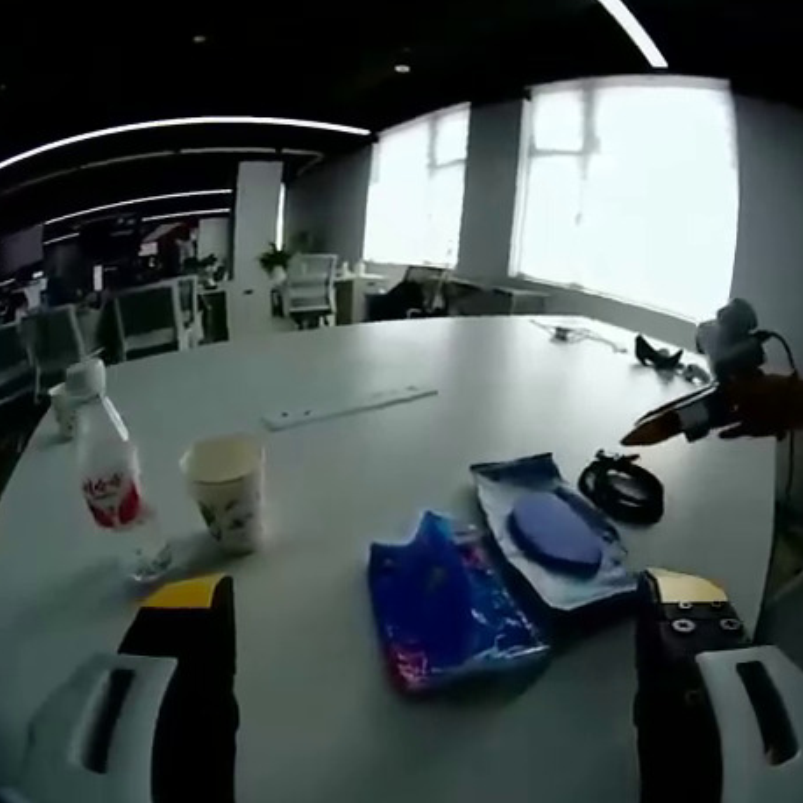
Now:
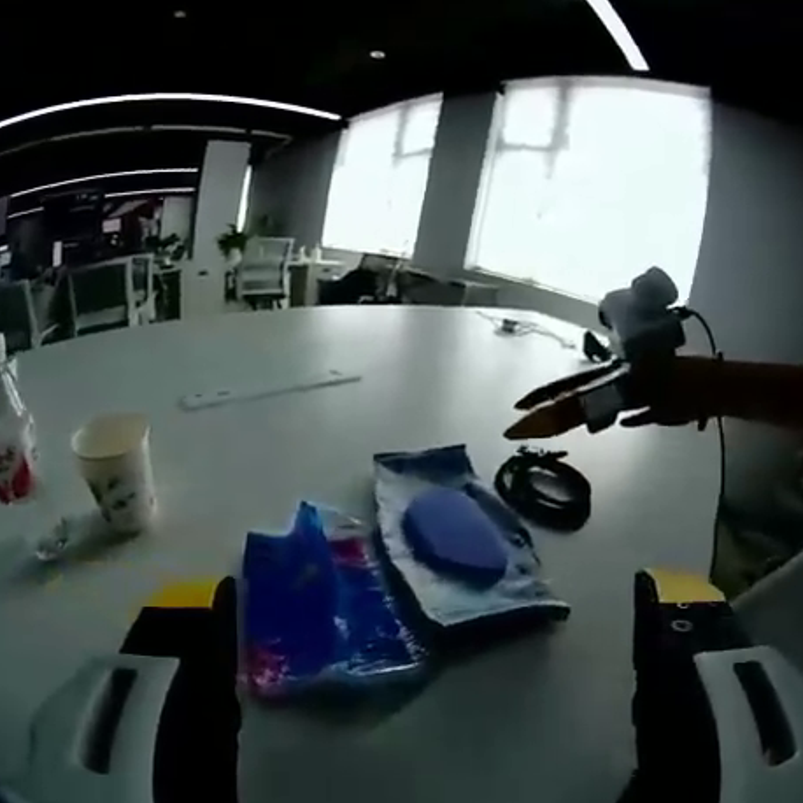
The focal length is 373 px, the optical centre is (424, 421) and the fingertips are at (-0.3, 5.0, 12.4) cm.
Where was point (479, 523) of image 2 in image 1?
[574, 523]
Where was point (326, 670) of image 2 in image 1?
[472, 659]
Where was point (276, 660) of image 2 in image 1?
[415, 657]
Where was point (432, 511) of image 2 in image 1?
[532, 514]
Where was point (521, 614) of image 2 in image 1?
[621, 599]
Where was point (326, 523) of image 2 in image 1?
[451, 529]
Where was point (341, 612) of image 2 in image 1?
[476, 607]
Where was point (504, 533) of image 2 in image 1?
[595, 531]
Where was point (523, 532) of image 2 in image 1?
[611, 529]
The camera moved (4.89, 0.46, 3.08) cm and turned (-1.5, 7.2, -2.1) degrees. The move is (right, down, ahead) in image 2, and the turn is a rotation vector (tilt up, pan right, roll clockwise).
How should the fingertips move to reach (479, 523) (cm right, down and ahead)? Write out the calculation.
Same point in image 1: (574, 523)
Lens distortion: too large to triangulate
Depth ≈ 30.7 cm
Right of the camera ≈ 4.7 cm
Down from the camera ≈ 8.7 cm
From the fingertips = (right, down, depth) - fingertips = (4.7, 8.7, 30.7) - (-0.3, 5.0, 12.4) = (5.0, 3.7, 18.3) cm
Is that point where the fingertips would close? no
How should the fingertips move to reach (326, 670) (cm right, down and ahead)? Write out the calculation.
Same point in image 1: (472, 659)
Lens distortion: too large to triangulate
Depth ≈ 15.1 cm
Right of the camera ≈ -4.9 cm
Down from the camera ≈ 12.5 cm
From the fingertips = (right, down, depth) - fingertips = (-4.9, 12.5, 15.1) - (-0.3, 5.0, 12.4) = (-4.6, 7.5, 2.7) cm
Is that point where the fingertips would close? no
